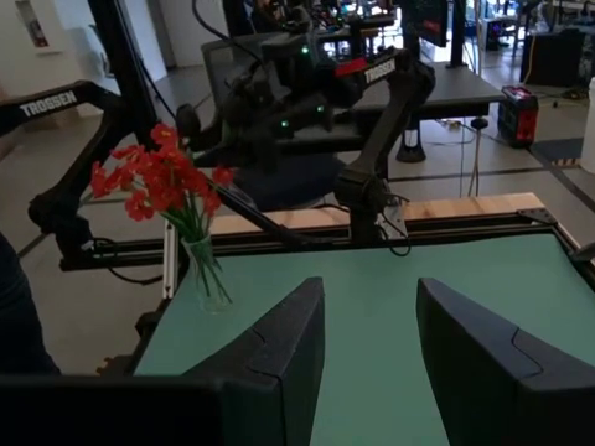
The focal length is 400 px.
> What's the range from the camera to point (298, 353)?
around 2.7 in
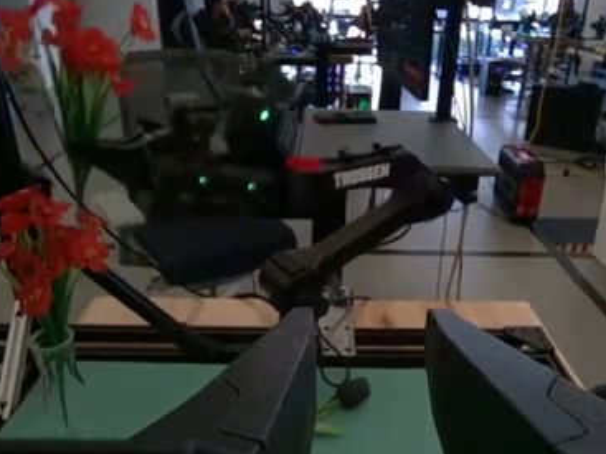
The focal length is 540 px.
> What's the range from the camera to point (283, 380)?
around 2.9 in
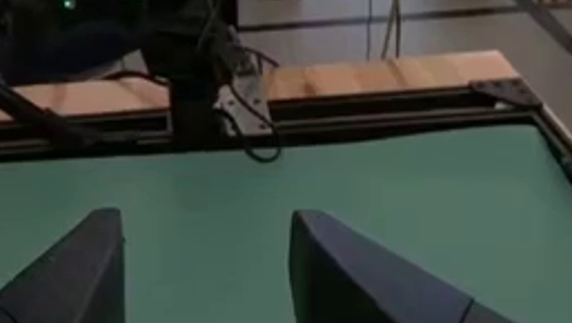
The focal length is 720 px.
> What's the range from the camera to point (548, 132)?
around 32.3 in
